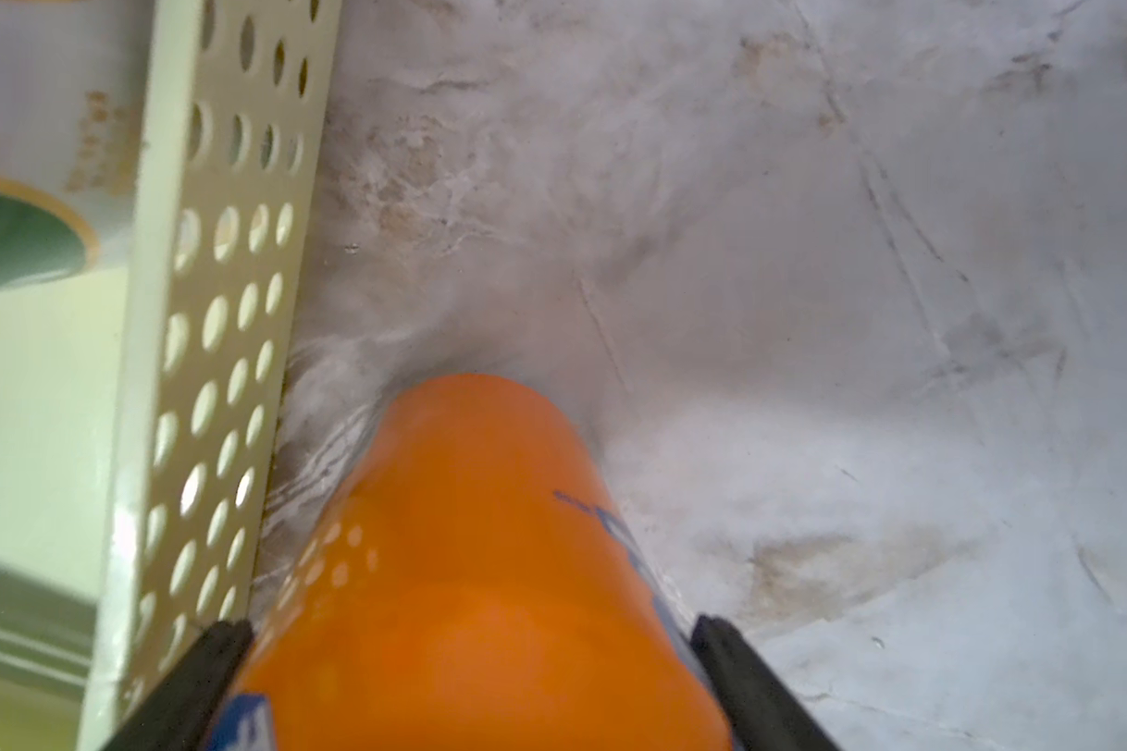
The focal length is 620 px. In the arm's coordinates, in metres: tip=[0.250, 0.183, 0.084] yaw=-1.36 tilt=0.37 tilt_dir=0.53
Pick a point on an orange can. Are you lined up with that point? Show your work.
Orange can: at (470, 678)
Spot straight below the gripper: (508, 471)
Error right in the image ≈ 0.003 m
Error up in the image ≈ 0.019 m (measured in the arm's xy plane; from this camera angle, the point appears below the landing spot)
Image right, in the arm's axes = (cos(yaw), sin(yaw)) = (cos(-1.36), sin(-1.36)) = (0.209, -0.978)
Image up, in the arm's axes = (-sin(yaw), cos(yaw)) = (0.978, 0.209)
Move = error right × image right + error up × image up = 0.003 × (0.209, -0.978) + 0.019 × (0.978, 0.209) = (0.019, 0.001) m
New position = tip + move = (0.250, 0.183) + (0.019, 0.001) = (0.269, 0.184) m
Length of the move = √(0.019² + 0.001²) = 0.019 m
Lined up (within 0.02 m)? 0.019 < 0.02, so yes
